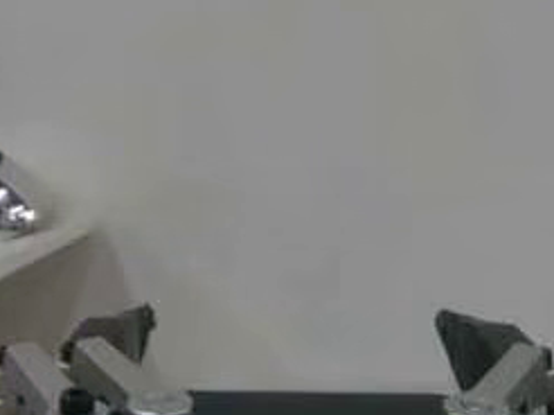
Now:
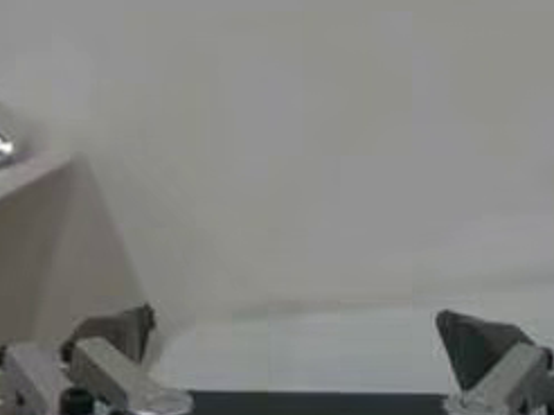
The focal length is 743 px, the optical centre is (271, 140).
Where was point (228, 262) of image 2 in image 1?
[243, 342]
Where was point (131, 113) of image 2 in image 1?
[155, 187]
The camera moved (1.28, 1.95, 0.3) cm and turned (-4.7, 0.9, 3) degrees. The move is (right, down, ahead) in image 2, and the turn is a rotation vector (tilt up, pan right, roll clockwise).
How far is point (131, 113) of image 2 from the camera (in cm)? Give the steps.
Same point in image 1: (155, 187)
Lens distortion: small
With the camera's turn undone = (155, 187) rotated by (4.7, -0.9, -3) degrees = (144, 132)
Shift in y = 132 - 113 = 19 px
Pixels from centre = 132 - 140 = -8 px
Depth = (focal length * move down - pixels from centre * move ahead) / shift = (743 * 1.95 - (-8) * 0.3) / 19 = (1448.85 - (-2.4)) / 19 = 1451.25 / 19 = 76.4 cm
